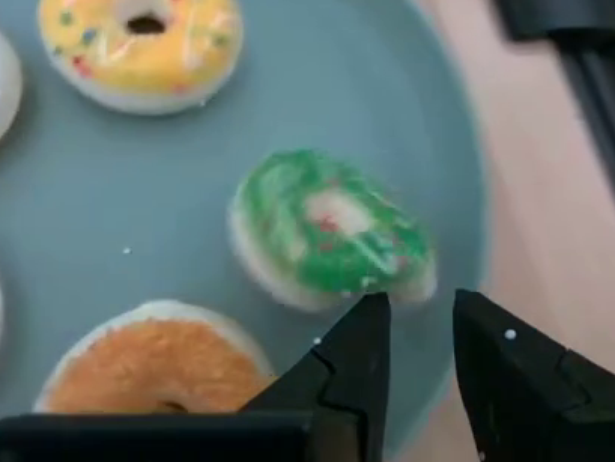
Left or right of the claw is the teal plate @ 99,182? Use a full sentence.
The side of the gripper that the teal plate @ 99,182 is on is the left.
How far apart sideways are the gripper tips and the donut @ 139,18, and in what direction? Roughly is fine. Use a full sentence.
The sideways correction needed to align the end effector with the donut @ 139,18 is 0.07 m to the left.
Report the distance the donut @ 139,18 lies ahead of the fingertips along the gripper's heading. Roughly is fine. Use a full sentence.
Ignoring sideways offset, the donut @ 139,18 is ahead of the fingertips along the approach axis by 0.04 m.
